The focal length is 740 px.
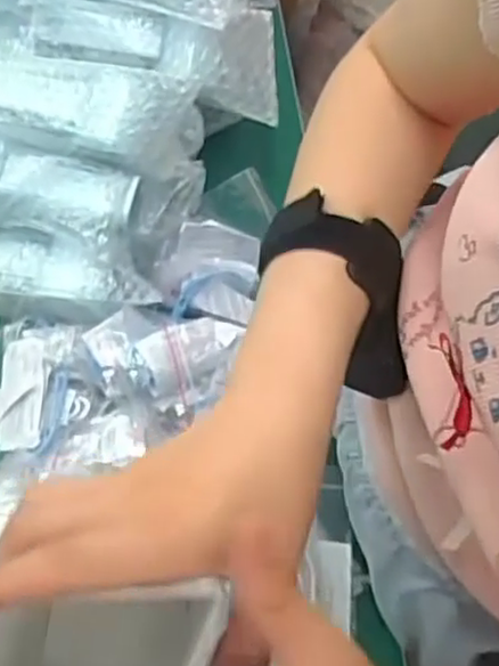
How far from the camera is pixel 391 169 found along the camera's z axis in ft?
1.23

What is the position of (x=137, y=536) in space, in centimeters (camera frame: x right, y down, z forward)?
(-3.9, 6.7, 26.5)

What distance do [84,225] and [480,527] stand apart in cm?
30.0

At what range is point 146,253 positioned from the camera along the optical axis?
0.54 m

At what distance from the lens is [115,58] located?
0.52 meters

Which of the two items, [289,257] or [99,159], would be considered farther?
[99,159]

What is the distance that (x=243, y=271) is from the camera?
552 millimetres

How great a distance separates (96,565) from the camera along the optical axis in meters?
0.26

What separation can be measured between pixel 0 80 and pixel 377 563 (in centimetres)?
38.7

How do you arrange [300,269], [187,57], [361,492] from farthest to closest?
[187,57] → [361,492] → [300,269]

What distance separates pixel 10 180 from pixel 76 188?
0.156 ft

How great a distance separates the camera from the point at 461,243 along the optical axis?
0.26 meters

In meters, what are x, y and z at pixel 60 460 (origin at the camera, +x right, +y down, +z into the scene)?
(-0.124, 0.080, 0.490)

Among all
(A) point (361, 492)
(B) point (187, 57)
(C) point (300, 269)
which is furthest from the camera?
(B) point (187, 57)

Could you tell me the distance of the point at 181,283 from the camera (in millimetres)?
537

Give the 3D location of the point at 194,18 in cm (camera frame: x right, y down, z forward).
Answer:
(-3.7, -21.9, 48.5)

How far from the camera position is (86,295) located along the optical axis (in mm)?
498

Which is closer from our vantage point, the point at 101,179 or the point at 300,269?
the point at 300,269

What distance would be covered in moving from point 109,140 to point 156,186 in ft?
0.18

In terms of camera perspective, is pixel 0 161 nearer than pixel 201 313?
Yes

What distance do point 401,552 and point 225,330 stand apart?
173mm

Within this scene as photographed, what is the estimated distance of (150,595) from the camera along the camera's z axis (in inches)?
10.07
